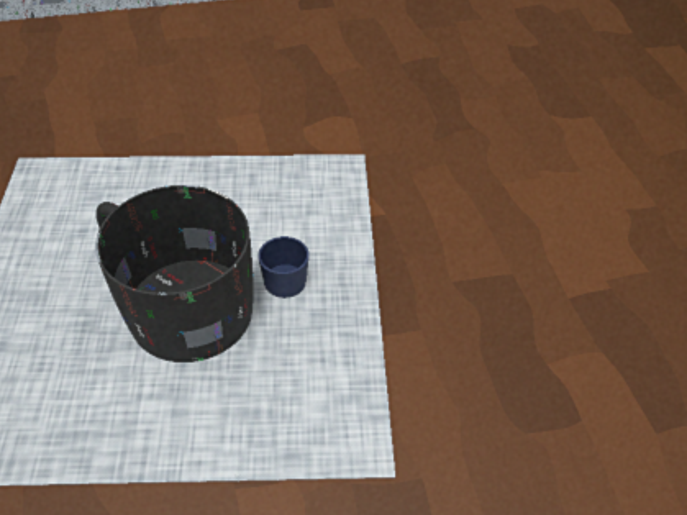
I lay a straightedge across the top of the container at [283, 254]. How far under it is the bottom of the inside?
approx. 1 in

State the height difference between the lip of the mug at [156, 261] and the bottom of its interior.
approx. 3 in

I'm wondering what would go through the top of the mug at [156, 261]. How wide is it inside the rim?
approx. 4 in

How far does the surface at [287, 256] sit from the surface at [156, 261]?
approx. 4 in

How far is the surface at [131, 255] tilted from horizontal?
approx. 87°

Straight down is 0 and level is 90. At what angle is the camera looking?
approx. 43°

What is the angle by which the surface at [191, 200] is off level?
approx. 89°

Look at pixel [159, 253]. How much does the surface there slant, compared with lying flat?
approx. 85°

